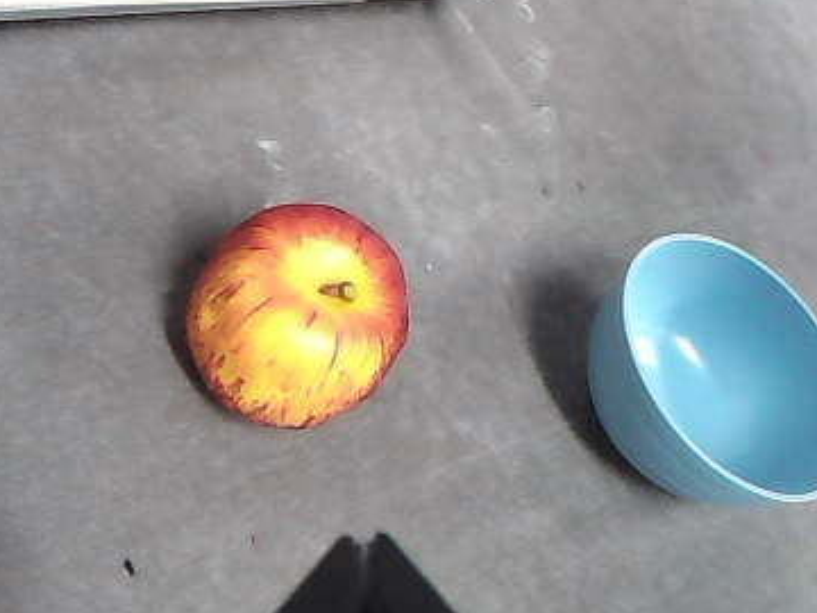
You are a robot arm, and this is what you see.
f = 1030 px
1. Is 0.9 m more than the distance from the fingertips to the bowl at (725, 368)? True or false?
True.
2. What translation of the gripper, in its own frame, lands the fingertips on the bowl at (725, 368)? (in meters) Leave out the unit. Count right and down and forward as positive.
0.165, 0.120, 0.334
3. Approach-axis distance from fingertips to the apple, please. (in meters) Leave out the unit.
0.204
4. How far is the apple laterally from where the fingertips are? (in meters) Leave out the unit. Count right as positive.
-0.023
